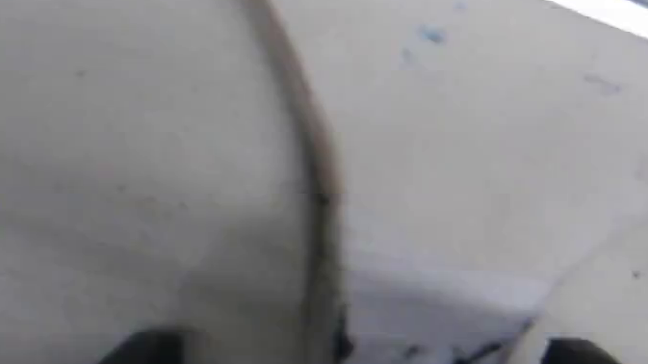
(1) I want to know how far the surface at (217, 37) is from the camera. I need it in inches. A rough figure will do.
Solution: ~5 inches
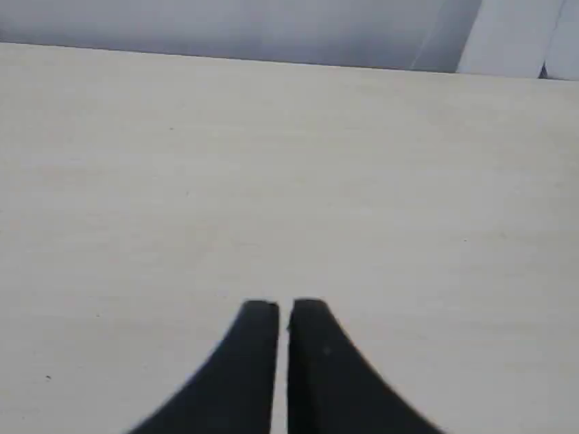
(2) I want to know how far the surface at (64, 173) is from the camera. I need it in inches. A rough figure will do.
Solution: ~18 inches
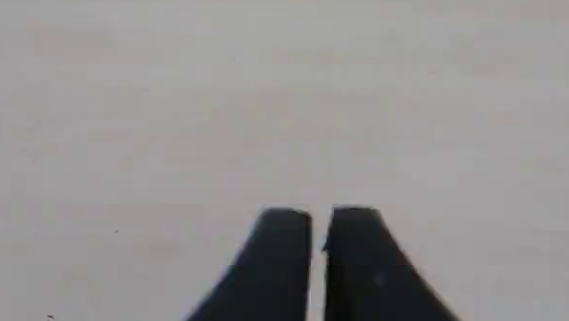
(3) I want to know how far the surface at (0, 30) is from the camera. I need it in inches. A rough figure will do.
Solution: ~19 inches
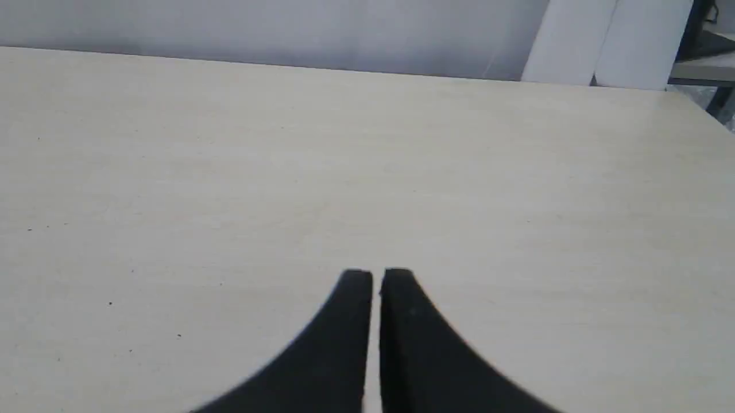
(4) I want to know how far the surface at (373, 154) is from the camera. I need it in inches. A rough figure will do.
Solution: ~20 inches
